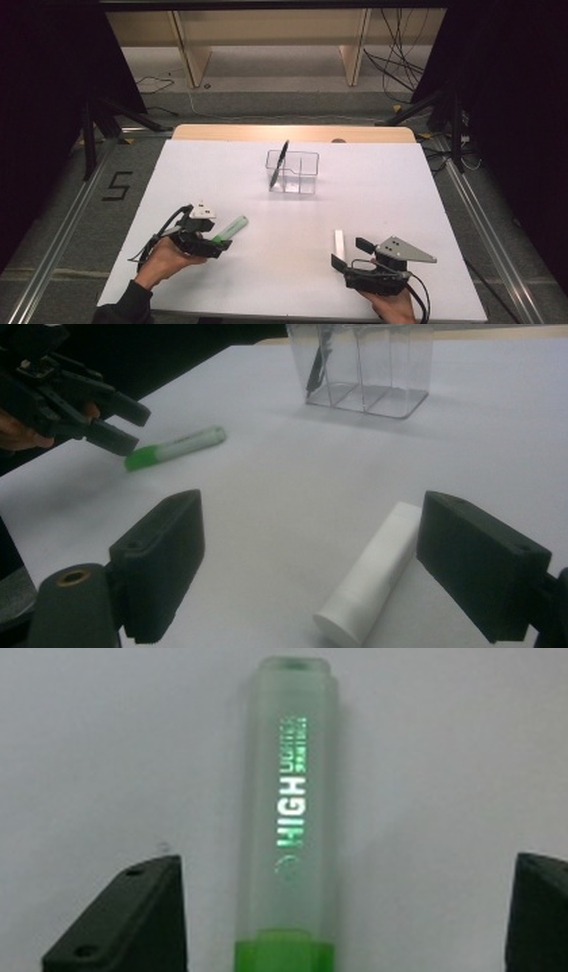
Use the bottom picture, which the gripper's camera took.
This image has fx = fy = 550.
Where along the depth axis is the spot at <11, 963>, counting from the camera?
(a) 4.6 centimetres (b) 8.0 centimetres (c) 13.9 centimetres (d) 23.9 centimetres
c
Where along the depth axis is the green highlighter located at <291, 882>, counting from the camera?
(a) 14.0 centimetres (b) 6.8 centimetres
a
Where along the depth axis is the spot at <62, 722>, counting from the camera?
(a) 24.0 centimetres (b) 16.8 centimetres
b
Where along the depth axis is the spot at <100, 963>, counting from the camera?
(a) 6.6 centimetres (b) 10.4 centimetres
a
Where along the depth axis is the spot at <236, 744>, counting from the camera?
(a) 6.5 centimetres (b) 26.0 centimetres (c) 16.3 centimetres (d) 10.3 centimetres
c
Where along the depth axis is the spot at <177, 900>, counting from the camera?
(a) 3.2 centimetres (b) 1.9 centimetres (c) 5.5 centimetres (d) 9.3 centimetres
d
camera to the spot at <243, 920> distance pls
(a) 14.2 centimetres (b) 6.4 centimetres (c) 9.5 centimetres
a
